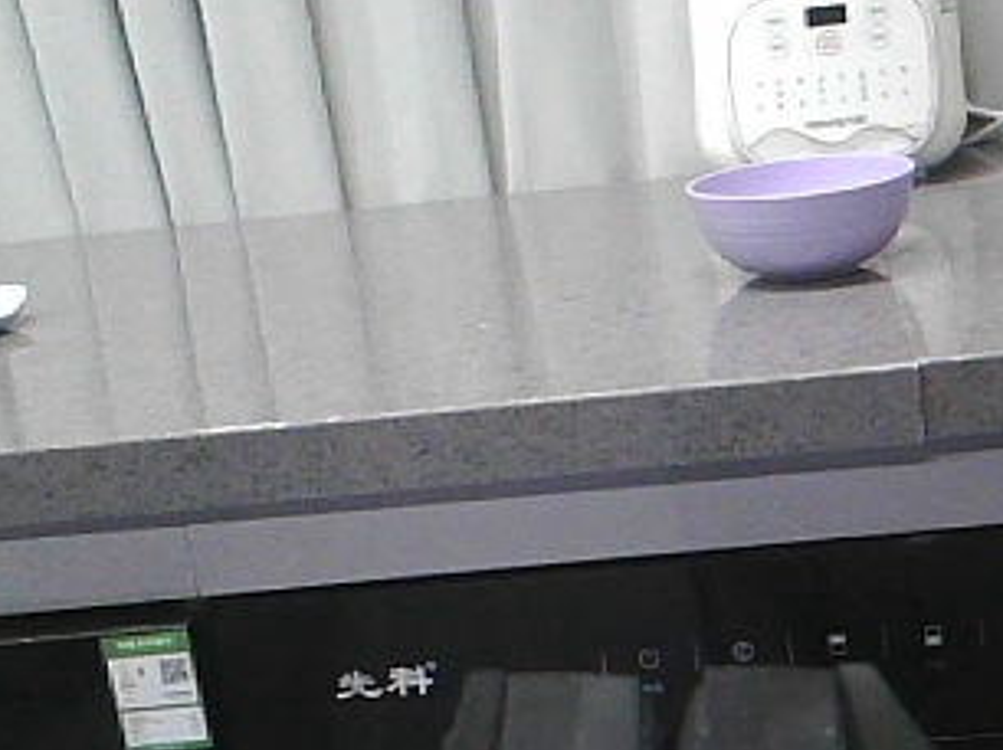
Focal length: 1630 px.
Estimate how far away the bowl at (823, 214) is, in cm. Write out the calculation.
Real span ≈ 11.4 cm
Opposite edges: (705, 232), (906, 203)
Span in pixels = sqrt((906 - 705)^2 + (232 - 203)^2) = 203 px
Depth = focal length * real span / span in pixels = 1630 * 11.4 / 203 = 91.5 cm
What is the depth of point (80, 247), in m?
1.354
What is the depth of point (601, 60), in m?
1.368
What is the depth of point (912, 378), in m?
0.755
